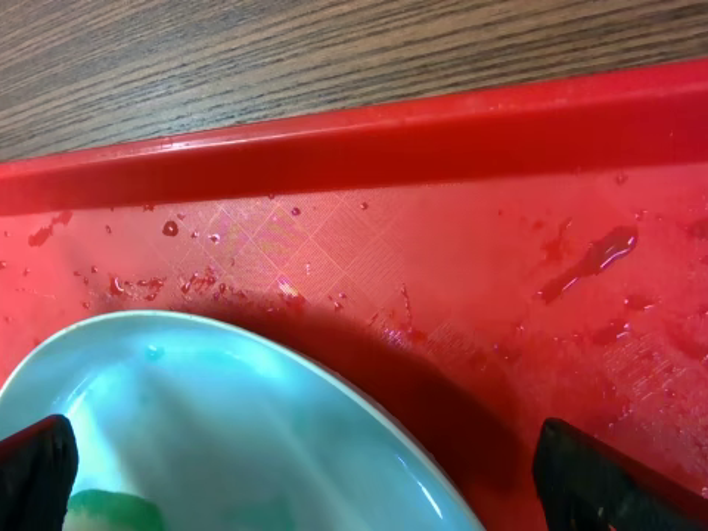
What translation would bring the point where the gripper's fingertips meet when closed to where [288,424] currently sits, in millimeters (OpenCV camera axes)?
(-7, 7, 30)

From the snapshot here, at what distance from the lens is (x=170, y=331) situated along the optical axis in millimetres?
131

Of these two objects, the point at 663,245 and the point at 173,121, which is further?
the point at 173,121

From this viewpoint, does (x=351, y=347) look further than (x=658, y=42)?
Yes

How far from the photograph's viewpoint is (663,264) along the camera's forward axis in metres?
0.10

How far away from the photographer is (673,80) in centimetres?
8.6

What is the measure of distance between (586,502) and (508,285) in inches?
1.70

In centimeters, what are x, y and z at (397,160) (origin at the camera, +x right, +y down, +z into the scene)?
(0.9, -2.3, 10.8)

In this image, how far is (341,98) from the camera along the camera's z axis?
118 millimetres

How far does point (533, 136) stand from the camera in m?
0.10

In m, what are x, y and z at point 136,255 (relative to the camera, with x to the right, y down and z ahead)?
(-0.066, -0.003, 0.140)

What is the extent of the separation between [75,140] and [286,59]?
78 millimetres

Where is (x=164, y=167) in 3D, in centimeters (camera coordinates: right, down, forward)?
(-5.0, -2.6, 12.3)

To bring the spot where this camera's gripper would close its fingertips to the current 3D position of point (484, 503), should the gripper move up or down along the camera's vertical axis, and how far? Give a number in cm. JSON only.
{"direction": "down", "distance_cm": 2.1}

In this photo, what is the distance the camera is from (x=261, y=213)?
125 mm

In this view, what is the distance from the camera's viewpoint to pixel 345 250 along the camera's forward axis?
119 mm

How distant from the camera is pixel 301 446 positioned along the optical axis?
12.4 centimetres

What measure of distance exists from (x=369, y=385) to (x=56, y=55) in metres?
0.14

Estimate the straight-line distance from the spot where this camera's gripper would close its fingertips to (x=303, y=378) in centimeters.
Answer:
2.6

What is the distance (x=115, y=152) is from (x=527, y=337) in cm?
11.3

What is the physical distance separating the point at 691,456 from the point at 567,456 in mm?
31

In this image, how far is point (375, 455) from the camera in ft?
0.38

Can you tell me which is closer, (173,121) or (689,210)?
(689,210)

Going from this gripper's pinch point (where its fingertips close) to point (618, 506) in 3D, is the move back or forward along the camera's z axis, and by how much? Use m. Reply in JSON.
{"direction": "back", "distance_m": 0.019}

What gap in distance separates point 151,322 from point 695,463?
129mm
